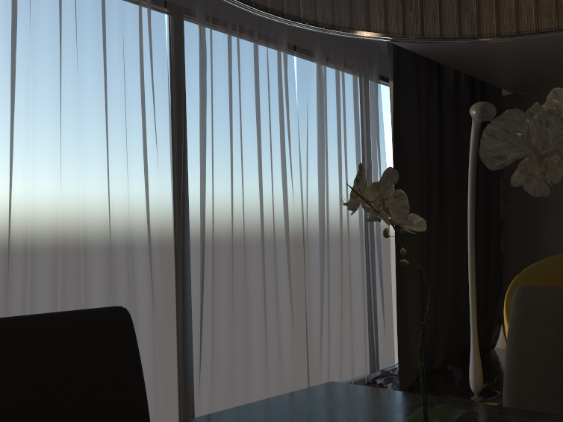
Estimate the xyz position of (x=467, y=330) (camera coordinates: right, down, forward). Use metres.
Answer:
(1.64, 1.07, 5.68)

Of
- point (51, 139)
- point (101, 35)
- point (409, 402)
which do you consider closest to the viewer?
point (409, 402)

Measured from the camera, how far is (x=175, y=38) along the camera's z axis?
3.81 metres

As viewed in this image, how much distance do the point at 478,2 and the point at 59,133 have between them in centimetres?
266

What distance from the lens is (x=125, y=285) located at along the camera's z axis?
11.4ft

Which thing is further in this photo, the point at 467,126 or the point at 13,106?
the point at 467,126

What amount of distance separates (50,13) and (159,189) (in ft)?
3.26

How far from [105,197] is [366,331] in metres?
2.49

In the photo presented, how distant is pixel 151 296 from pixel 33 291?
1.92ft

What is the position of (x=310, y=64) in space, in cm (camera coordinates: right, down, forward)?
(22, -105, 474)

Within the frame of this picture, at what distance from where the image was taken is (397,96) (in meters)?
4.95

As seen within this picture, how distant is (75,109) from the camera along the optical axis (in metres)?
3.31

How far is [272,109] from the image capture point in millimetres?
4397

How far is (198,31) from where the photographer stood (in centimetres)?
389

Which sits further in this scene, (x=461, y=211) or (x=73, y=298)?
(x=461, y=211)

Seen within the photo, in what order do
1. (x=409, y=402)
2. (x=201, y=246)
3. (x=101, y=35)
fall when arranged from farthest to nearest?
(x=201, y=246), (x=101, y=35), (x=409, y=402)

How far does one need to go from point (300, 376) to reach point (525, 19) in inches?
148

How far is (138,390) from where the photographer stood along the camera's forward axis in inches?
60.3

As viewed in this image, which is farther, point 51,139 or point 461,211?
point 461,211

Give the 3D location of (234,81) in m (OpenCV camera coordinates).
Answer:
(-0.28, -0.80, 4.15)

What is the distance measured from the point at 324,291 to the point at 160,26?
6.84 ft

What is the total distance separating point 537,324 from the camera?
1573 mm

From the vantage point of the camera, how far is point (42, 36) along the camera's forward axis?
3.25m
